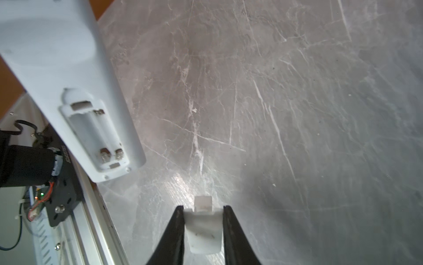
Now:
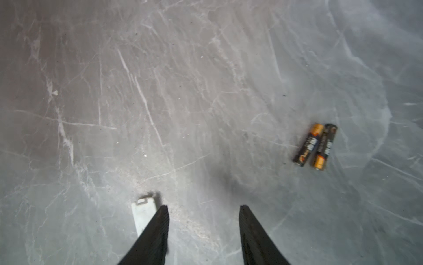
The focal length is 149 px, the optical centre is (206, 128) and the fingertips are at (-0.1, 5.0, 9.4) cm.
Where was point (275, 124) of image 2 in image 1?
out of view
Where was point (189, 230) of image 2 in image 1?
out of view
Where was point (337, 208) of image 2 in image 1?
out of view
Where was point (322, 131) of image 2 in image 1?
out of view
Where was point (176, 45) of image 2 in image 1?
[317, 81]
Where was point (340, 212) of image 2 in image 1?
out of view
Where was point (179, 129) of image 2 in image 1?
[316, 166]
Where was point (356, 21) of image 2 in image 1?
out of view
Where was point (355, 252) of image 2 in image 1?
out of view
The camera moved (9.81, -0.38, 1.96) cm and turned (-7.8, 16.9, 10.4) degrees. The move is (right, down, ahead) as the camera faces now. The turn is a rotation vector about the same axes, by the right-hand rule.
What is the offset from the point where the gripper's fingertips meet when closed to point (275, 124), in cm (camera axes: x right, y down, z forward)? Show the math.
Same point in image 1: out of view, so can't triangulate
Estimated depth ≈ 15.8 cm
Right of the camera = (x − centre x) × depth ÷ focal length = (275 − 206) × 15.8 ÷ 149 = 7.3 cm
Down from the camera = (y − centre y) × depth ÷ focal length = (124 − 128) × 15.8 ÷ 149 = -0.4 cm
From the fingertips = (right, down, depth) − fingertips = (7.3, -0.4, 15.8) − (-0.1, 5.0, 9.4) = (7.4, -5.4, 6.4) cm
Between the fingers? no
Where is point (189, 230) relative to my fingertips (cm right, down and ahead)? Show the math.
Same point in image 1: out of view, so can't triangulate
Estimated depth ≈ 15.4 cm
Right of the camera ≈ -1.8 cm
Down from the camera ≈ 9.9 cm
From the fingertips = (right, down, depth) − fingertips = (-1.8, 9.9, 15.4) − (-0.1, 5.0, 9.4) = (-1.7, 4.9, 6.0) cm
Between the fingers? no
